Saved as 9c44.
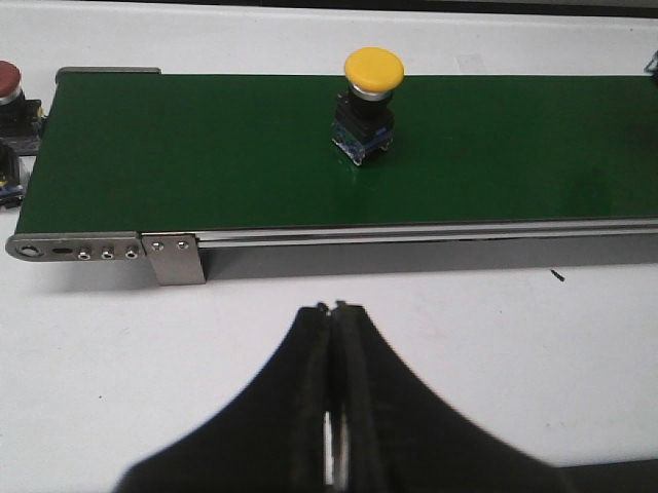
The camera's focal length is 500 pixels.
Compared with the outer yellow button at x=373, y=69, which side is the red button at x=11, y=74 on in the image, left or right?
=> left
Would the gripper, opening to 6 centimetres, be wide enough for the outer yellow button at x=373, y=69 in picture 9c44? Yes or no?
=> Yes
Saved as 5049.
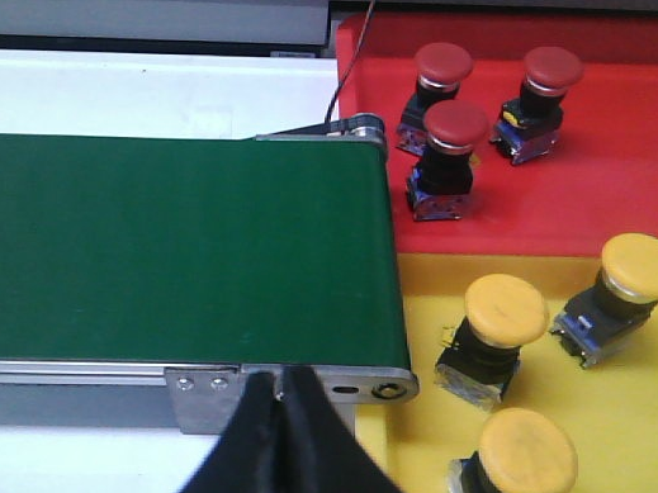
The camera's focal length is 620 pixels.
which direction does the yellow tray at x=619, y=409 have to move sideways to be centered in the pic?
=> left
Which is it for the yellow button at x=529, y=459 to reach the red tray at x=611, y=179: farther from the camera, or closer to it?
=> farther
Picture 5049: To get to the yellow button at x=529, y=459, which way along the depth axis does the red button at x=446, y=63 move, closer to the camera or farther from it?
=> closer
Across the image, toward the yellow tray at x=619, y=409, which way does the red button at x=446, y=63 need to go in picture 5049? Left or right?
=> right
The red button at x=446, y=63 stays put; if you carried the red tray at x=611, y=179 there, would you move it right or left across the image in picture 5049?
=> left
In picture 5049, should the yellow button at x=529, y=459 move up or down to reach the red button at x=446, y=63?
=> up
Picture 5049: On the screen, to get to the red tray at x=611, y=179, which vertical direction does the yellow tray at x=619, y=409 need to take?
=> up
